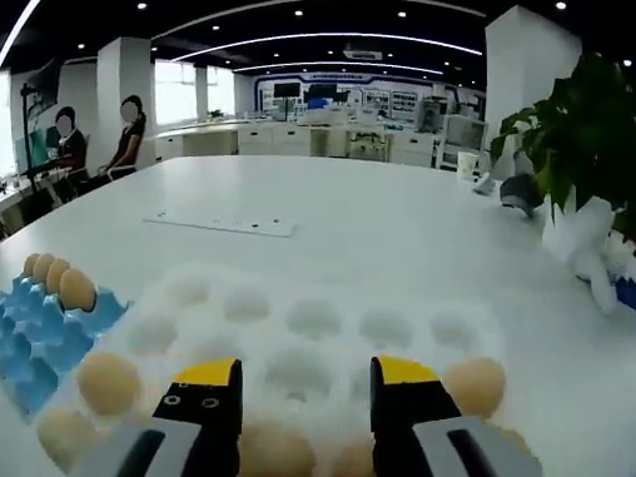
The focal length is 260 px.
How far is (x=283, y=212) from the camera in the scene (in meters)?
0.45

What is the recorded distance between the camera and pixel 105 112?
282.1 centimetres

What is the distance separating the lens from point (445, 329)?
169 millimetres

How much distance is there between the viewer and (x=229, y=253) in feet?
1.05

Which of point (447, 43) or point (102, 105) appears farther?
point (447, 43)

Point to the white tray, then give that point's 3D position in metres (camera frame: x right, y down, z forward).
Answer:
[316,327], at (-0.001, 0.062, 0.176)

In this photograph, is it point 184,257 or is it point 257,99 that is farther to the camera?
point 257,99

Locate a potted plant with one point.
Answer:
(584,164)

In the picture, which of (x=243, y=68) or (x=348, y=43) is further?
(x=243, y=68)

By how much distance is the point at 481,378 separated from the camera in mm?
114

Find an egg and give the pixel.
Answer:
(276, 458)

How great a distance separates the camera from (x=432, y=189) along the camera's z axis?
24.19 inches

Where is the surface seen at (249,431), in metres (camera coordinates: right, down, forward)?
(-0.033, 0.097, 0.104)

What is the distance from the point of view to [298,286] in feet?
0.71

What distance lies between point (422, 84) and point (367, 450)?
7.00 meters

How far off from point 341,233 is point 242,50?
21.908 feet

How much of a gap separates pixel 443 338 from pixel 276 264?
0.20m

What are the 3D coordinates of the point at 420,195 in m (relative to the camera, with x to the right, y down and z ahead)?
(0.230, -0.095, 0.559)

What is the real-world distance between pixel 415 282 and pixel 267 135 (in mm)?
2572

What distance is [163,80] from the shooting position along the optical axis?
417.3cm
